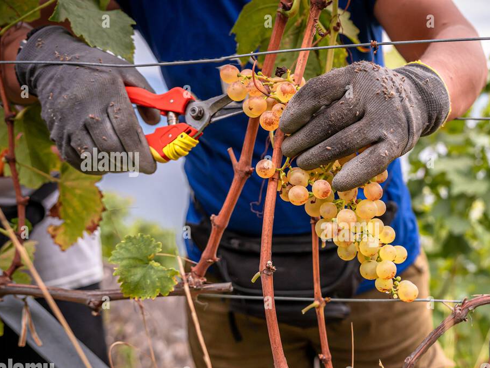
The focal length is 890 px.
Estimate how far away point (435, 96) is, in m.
1.091
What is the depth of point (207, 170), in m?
1.474
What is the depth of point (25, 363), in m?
1.652
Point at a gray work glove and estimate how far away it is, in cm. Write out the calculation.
Pixel: (363, 117)
Endpoints: (282, 144), (446, 91)
Size in pixels = √((446 - 282)² + (144 - 91)²) = 172 px
Real size ≈ 19.7 cm
Depth = focal length × real size / size in pixels = 890 × 19.7 / 172 = 101.9 cm
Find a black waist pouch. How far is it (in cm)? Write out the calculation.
Pixel: (284, 272)
Endpoints: (192, 238), (356, 289)
Size in pixels = √((356 - 192)² + (289 - 238)²) = 172 px
Real size ≈ 28.4 cm
Depth = focal length × real size / size in pixels = 890 × 28.4 / 172 = 147.0 cm
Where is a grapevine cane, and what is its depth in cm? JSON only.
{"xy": [325, 346], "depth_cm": 106.1}
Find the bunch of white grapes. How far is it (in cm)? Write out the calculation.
Pixel: (348, 221)
Endpoints: (265, 159), (417, 289)
Size in pixels = √((417 - 265)² + (289 - 159)²) = 200 px
Real size ≈ 22.7 cm
Depth = focal length × real size / size in pixels = 890 × 22.7 / 200 = 101.0 cm
